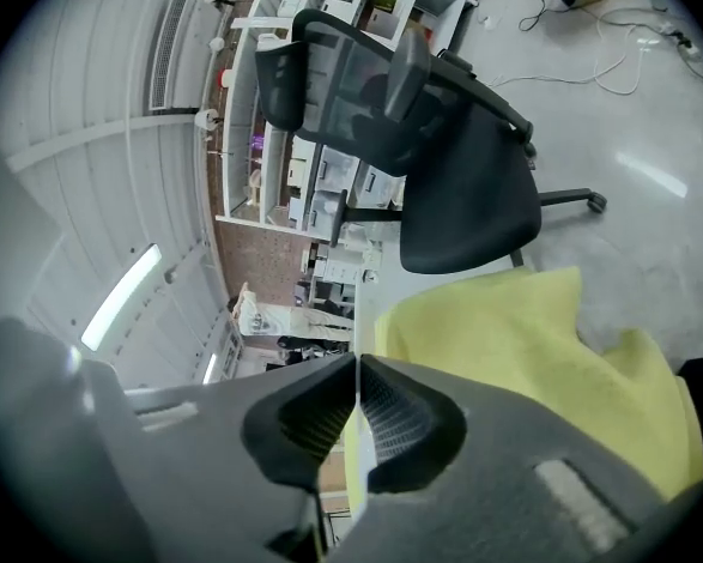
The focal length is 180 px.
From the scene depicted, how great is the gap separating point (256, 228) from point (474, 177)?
2836mm

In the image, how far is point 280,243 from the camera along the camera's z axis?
271.2 centimetres

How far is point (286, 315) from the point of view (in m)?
1.995

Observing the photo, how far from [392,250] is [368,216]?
3.789 ft

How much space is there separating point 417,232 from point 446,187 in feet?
0.576

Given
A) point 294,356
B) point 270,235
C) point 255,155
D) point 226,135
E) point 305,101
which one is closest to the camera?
point 305,101

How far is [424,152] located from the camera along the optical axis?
560 millimetres

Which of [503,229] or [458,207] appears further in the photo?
[458,207]

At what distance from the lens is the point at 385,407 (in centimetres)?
7.1

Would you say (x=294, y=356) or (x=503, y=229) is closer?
(x=503, y=229)

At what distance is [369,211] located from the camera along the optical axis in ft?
2.268

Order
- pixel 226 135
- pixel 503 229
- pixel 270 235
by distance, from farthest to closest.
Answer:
pixel 270 235, pixel 226 135, pixel 503 229

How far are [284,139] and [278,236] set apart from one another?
54.23 inches

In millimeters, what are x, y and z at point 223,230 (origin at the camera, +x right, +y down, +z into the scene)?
(-2056, -777, 2500)

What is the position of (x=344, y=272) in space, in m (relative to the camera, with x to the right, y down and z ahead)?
(-0.098, -0.121, 2.447)

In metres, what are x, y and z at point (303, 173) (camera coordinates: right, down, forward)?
(-0.460, -1.010, 1.506)

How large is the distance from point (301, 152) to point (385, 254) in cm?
133.9

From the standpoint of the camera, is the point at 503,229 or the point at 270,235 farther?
the point at 270,235

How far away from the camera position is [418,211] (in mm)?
574

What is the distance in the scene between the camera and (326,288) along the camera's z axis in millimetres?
3183

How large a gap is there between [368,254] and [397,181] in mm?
973

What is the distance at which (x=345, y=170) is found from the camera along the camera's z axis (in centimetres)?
150.8

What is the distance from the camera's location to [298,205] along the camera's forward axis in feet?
6.410
